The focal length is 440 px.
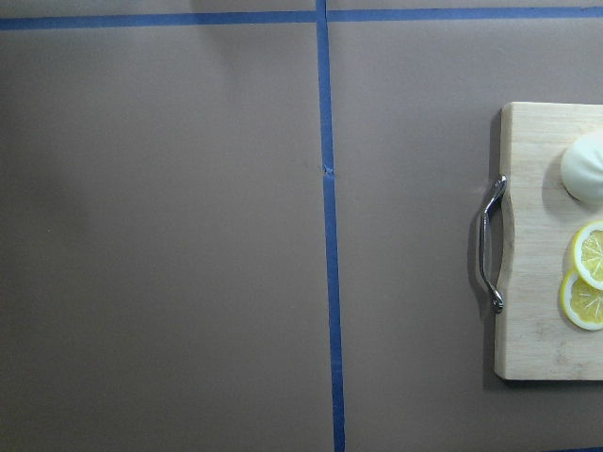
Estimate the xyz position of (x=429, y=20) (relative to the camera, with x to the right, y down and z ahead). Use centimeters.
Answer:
(11.1, -18.2, 38.1)

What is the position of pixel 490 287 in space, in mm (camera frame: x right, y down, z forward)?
(163, 51, 379)

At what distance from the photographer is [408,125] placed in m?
0.38

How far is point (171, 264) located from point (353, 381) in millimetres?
189

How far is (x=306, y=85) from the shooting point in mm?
379

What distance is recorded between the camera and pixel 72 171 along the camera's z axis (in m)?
0.37

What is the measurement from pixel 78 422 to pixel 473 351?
0.35m

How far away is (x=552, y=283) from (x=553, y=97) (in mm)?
164

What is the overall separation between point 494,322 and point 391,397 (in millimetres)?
113

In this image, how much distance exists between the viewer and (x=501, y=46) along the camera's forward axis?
38.4cm

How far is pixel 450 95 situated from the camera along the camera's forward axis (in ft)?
1.26

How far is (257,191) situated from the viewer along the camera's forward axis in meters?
0.38

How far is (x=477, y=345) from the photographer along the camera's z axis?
389 millimetres

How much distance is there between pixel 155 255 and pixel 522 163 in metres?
0.32

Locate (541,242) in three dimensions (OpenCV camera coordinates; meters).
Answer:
(0.203, 0.012, 0.372)

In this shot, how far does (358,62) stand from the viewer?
0.38 metres

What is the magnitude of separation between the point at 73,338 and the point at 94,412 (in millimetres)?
67

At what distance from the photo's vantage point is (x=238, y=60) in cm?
37.6
